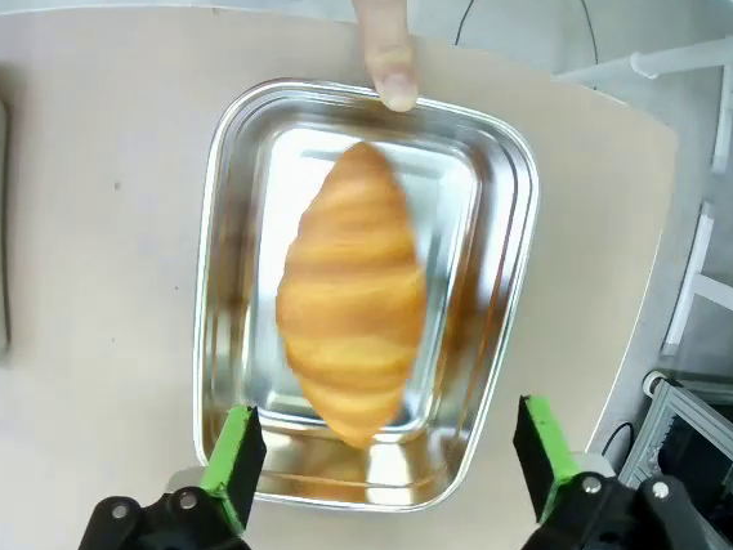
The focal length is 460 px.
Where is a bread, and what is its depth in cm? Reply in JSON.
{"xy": [352, 295], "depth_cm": 18.3}
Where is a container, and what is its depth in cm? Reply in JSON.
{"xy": [506, 302], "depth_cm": 18.1}
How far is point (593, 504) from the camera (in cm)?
9.0
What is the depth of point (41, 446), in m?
0.250
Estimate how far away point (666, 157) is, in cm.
22.6
